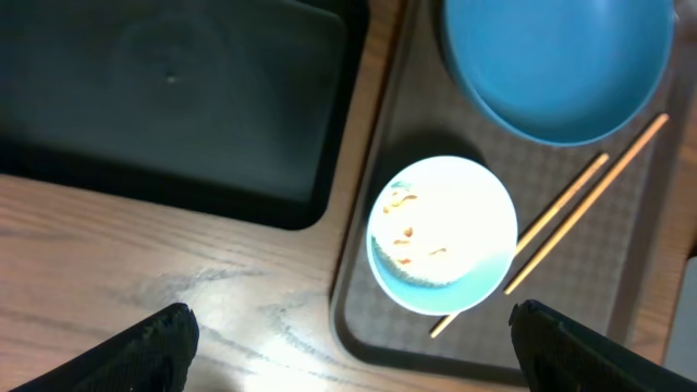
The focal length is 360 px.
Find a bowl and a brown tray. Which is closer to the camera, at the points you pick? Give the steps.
Bowl: pixel (453, 173), depth ≈ 28.1 cm
Brown tray: pixel (586, 278), depth ≈ 34.6 cm
Compare the depths: 28.1 < 34.6
Closer: bowl
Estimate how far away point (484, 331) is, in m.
0.33
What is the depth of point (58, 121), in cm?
25.4
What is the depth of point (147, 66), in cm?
26.4
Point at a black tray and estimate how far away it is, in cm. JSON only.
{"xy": [175, 98], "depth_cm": 26.9}
